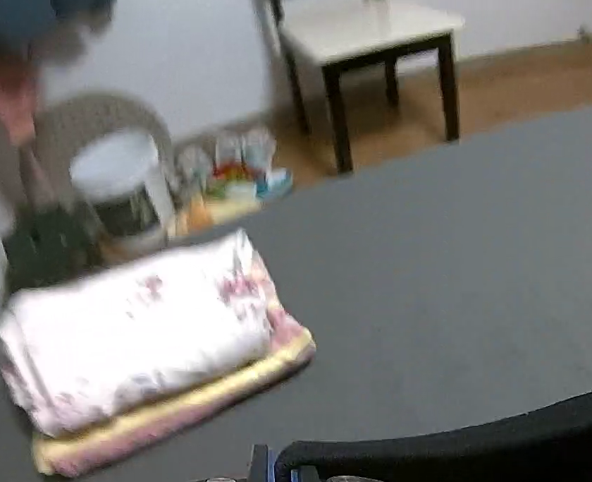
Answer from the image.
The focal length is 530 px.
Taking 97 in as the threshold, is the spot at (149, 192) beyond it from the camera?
no
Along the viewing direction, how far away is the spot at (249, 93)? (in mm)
1701 mm, roughly.
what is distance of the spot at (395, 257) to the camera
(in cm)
Close to 54.5 cm.
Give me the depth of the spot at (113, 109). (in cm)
Around 155.9 cm.
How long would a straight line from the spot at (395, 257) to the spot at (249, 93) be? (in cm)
The distance is about 128.5 cm.
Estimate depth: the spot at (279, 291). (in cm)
Estimated at 54.1 cm.
